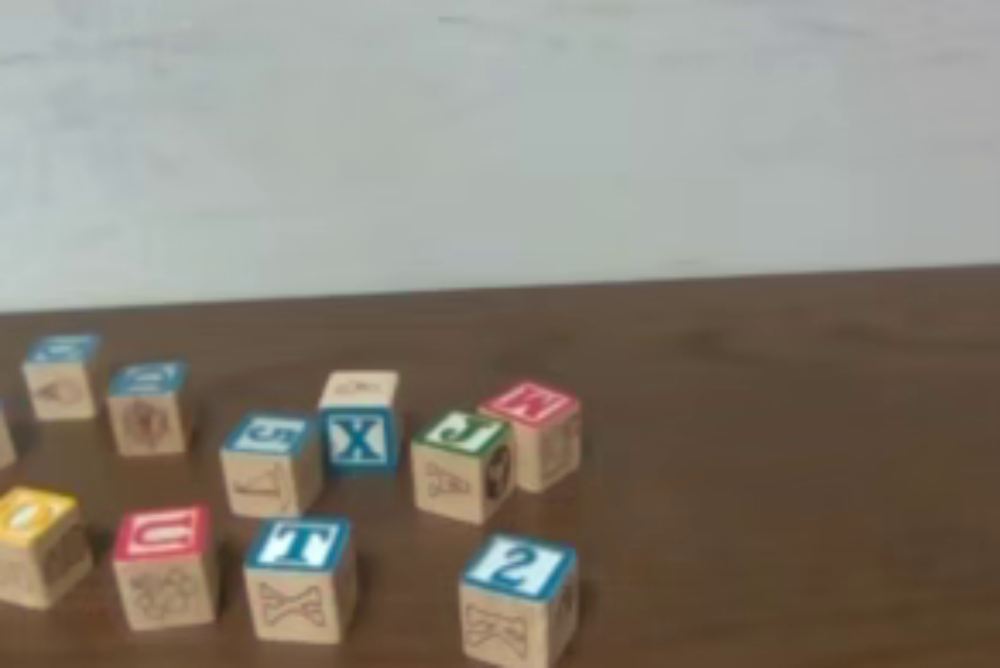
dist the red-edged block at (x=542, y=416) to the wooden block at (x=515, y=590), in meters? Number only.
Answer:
0.110
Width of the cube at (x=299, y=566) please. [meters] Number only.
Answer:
0.035
